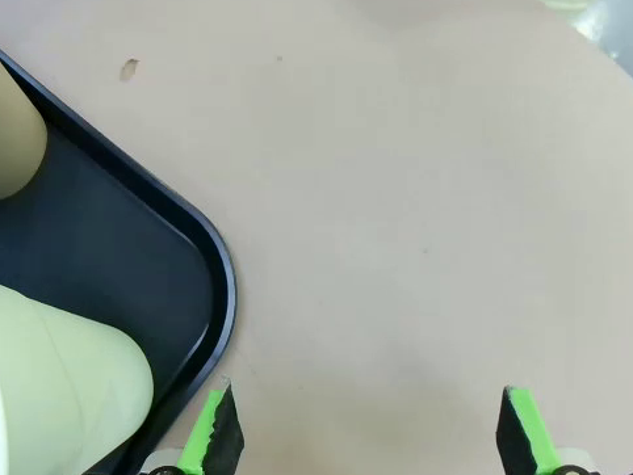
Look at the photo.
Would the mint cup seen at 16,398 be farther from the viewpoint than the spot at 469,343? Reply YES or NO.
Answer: NO.
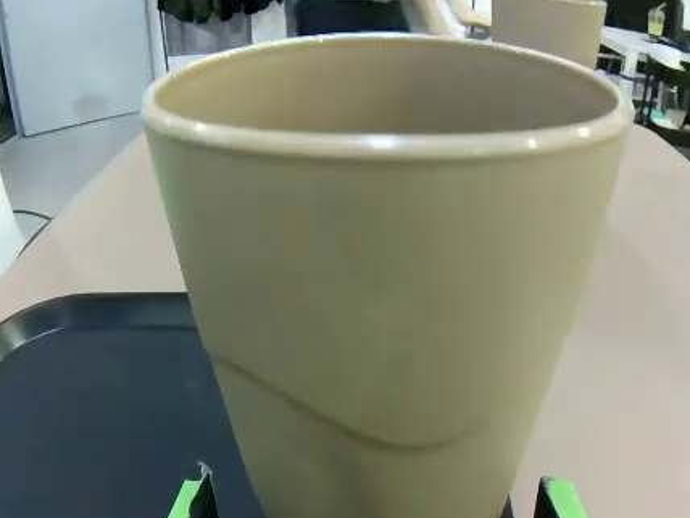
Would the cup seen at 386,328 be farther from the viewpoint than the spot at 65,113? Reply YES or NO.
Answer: NO.
